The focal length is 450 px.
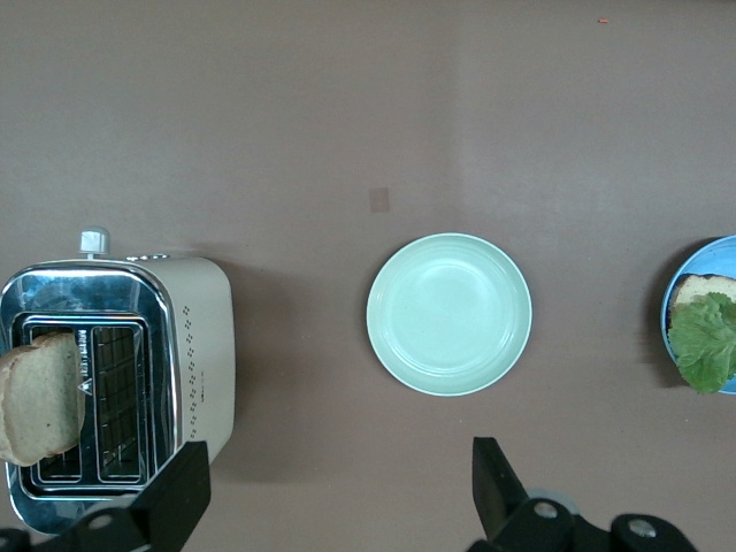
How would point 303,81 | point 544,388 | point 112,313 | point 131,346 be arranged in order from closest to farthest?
point 112,313 → point 131,346 → point 303,81 → point 544,388

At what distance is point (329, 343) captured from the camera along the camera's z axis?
1.848 feet

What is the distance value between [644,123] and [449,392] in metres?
0.41

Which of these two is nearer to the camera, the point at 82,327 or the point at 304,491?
the point at 82,327

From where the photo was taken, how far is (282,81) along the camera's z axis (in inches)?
21.07

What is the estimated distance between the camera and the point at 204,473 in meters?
0.15

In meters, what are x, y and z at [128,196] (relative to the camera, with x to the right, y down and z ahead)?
(-0.300, -0.105, 0.546)

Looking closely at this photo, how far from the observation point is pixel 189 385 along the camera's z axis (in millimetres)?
410

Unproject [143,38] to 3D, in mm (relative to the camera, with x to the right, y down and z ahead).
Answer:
(-274, -291, 530)

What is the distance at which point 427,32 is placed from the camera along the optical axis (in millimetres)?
532

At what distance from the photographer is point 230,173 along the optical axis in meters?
0.54

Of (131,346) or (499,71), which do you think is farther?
(499,71)

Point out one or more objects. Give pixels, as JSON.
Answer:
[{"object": "blue plate", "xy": [720, 255]}]

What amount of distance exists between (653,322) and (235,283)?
1.748 ft

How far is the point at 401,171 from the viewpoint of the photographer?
21.48 inches

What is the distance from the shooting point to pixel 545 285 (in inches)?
22.00

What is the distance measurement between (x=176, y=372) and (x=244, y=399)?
0.638 feet

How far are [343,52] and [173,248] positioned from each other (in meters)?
0.32
